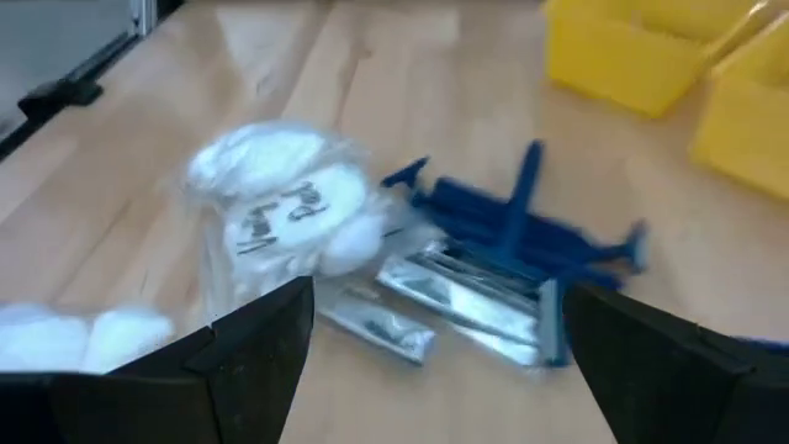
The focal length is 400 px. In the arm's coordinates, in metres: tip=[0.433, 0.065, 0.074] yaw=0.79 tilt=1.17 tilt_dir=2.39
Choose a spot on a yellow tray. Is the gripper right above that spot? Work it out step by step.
Yellow tray: at (634, 48)
Spot straight below the gripper: (434, 399)
Error right in the picture ≈ 0.141 m
Error up in the picture ≈ 0.196 m
Picture right, in the arm's axes = (cos(yaw), sin(yaw)) = (cos(0.79), sin(0.79)) = (0.704, 0.710)
Picture up, in the arm's axes = (-sin(yaw), cos(yaw)) = (-0.710, 0.704)
Move = error right * picture right + error up * picture up = 0.141 * (0.704, 0.710) + 0.196 * (-0.710, 0.704) = (-0.040, 0.238) m
Target = tip + move = (0.433, 0.065) + (-0.040, 0.238) = (0.393, 0.303) m
Distance to move = sqrt((-0.040)^2 + 0.238^2) = 0.241 m
Lined up (within 0.02 m)? 0.241 >= 0.02, so no
